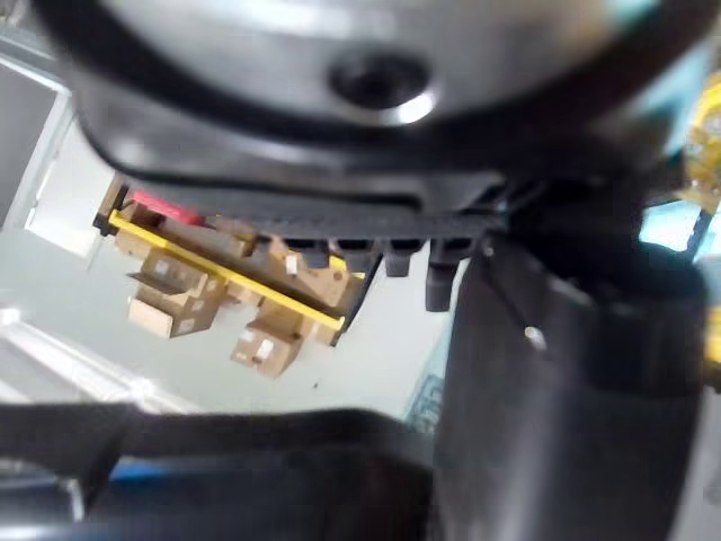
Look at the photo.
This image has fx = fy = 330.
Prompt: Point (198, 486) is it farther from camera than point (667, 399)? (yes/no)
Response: Yes.

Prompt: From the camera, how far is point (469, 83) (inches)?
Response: 1.6 inches.

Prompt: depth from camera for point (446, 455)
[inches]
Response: 2.6 inches.

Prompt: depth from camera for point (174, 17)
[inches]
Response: 1.4 inches.

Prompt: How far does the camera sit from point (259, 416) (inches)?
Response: 3.8 inches.

